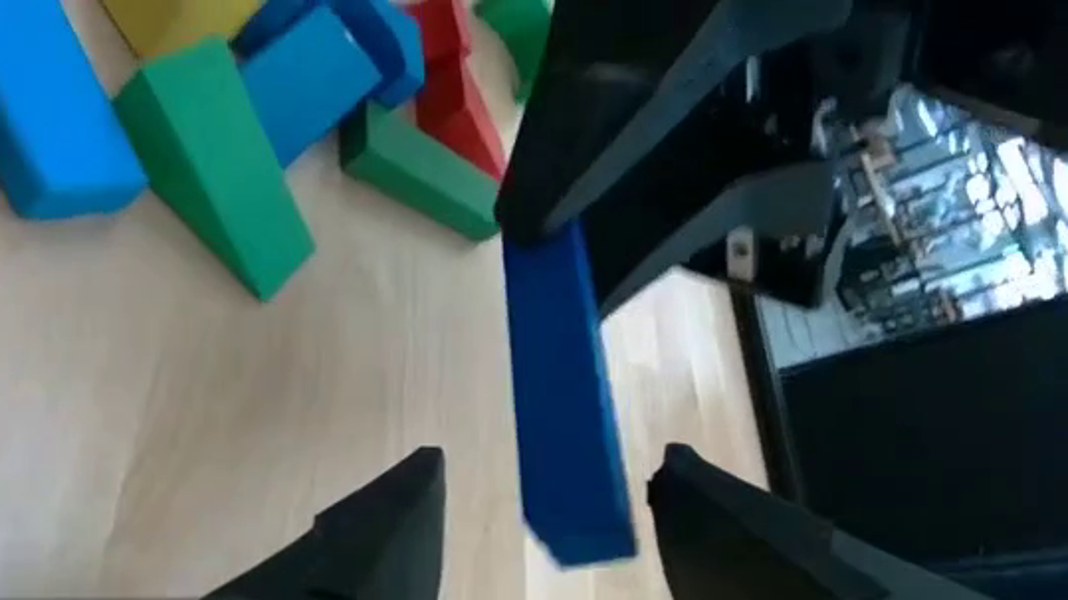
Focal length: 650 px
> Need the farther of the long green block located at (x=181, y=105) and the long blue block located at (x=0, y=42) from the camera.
long green block
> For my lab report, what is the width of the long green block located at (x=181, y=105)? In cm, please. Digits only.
3.2
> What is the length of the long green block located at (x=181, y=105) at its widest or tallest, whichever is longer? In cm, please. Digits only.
6.3
